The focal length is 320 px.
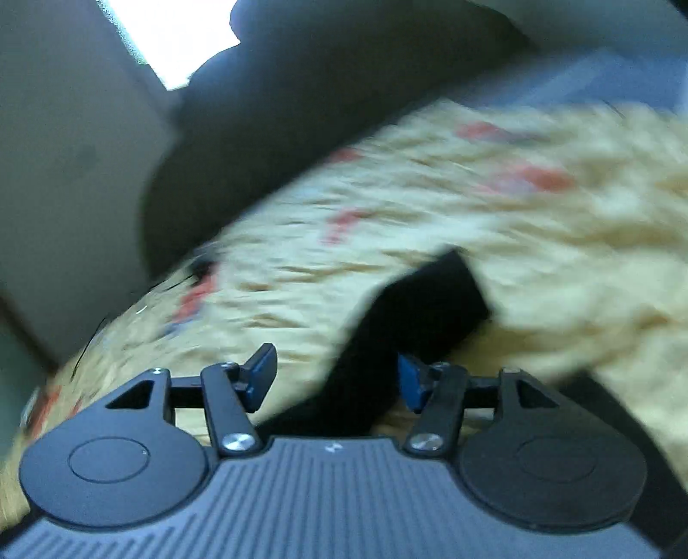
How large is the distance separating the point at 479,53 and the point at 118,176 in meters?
1.61

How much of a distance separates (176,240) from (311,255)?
34.44 inches

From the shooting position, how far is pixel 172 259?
106.4 cm

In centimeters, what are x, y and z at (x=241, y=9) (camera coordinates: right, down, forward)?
(-33.6, -96.7, 84.8)

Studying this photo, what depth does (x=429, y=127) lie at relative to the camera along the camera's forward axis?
610 millimetres

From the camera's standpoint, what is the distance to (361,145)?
0.76 meters

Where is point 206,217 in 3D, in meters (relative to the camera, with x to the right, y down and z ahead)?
(-0.444, -0.190, 1.055)

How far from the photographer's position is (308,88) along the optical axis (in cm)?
100.6

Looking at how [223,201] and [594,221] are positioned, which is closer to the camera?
[594,221]

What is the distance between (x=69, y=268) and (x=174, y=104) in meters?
0.77

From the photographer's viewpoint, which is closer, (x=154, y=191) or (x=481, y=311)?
(x=481, y=311)

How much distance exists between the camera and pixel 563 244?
0.557 ft

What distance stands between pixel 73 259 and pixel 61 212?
0.20 meters

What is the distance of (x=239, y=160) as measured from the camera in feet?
3.37

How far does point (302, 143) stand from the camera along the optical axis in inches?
42.00

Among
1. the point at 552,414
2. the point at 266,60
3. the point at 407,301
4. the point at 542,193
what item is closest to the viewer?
the point at 552,414

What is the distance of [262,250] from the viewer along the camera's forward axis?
47.9 cm

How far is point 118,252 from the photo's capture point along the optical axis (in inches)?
40.44

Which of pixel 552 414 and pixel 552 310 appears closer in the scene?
pixel 552 414

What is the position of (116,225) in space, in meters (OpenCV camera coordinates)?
(-0.810, -0.175, 0.996)

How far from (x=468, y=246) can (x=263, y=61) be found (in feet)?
3.51

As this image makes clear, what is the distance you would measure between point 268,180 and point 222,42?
1.942 feet

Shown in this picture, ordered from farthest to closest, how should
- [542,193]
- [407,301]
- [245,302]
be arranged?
[245,302] → [542,193] → [407,301]
